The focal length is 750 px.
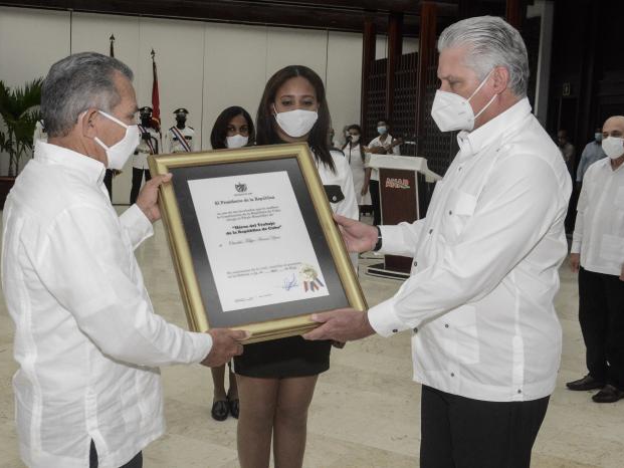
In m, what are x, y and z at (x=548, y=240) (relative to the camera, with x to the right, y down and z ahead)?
(0.57, 0.02, 1.78)

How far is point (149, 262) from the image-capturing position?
7.64 meters

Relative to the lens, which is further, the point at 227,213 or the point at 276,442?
the point at 276,442

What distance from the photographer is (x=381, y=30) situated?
14.0 meters

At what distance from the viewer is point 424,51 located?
1109 cm

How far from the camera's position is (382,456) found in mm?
3141

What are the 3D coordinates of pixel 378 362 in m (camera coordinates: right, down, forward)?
(0.40, 0.76, 4.43)

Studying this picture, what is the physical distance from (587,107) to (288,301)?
9786 mm

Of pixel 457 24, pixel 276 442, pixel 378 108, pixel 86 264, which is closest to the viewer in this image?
pixel 86 264

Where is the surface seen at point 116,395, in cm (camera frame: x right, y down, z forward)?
(-43, 35, 163)

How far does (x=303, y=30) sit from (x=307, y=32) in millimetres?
91

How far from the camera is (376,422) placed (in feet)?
11.5

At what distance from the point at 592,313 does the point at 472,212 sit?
8.90ft

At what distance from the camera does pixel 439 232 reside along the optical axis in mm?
1837

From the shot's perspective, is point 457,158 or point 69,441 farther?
point 457,158

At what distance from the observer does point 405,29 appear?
47.6 ft

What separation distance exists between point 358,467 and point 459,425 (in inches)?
51.6

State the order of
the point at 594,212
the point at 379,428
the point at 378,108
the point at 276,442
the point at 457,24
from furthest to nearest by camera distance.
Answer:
1. the point at 378,108
2. the point at 594,212
3. the point at 379,428
4. the point at 276,442
5. the point at 457,24

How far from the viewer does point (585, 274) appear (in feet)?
13.7

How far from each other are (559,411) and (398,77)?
356 inches

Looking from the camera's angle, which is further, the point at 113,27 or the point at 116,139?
the point at 113,27

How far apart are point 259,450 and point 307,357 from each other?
1.10ft

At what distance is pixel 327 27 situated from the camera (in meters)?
13.7
